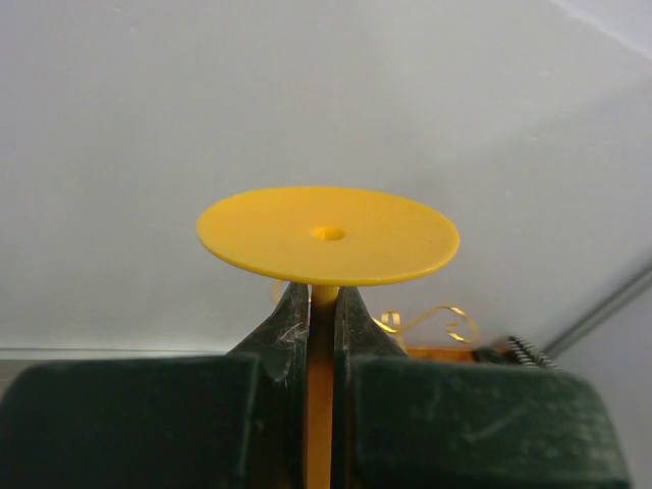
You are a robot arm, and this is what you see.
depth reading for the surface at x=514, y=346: 79.1 centimeters
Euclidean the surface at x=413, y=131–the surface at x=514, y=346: 55.4 centimeters
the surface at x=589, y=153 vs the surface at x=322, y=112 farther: the surface at x=589, y=153
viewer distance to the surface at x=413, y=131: 44.3 centimeters
